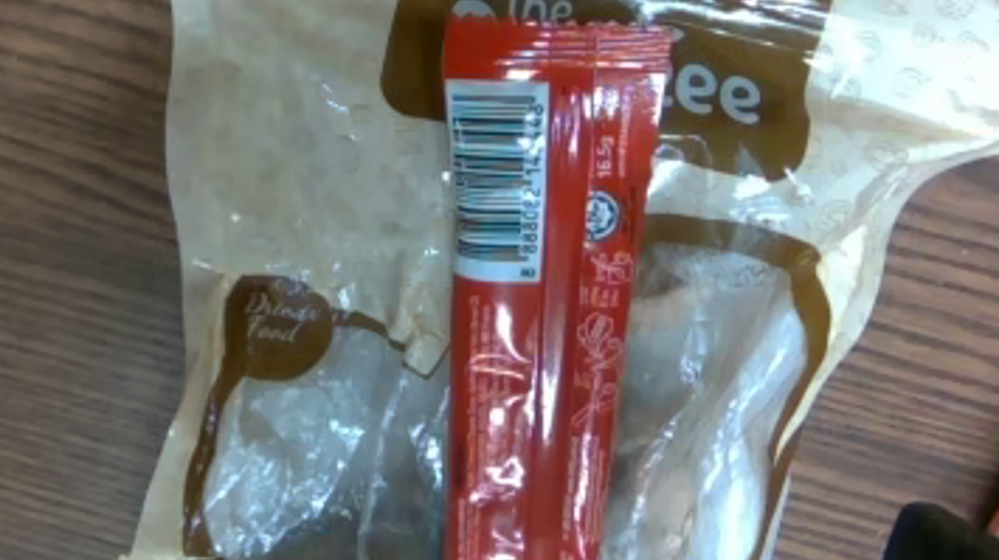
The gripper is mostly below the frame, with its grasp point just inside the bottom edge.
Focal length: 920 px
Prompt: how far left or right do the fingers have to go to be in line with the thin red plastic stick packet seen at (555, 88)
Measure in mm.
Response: Roughly 27 millimetres right for the thin red plastic stick packet seen at (555, 88).

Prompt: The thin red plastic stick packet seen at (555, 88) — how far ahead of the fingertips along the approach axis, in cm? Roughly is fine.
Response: 6 centimetres ahead.

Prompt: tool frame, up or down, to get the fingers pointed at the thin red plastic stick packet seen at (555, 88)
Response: To aim directly at the thin red plastic stick packet seen at (555, 88), the end effector must shift, in its own frame, up.

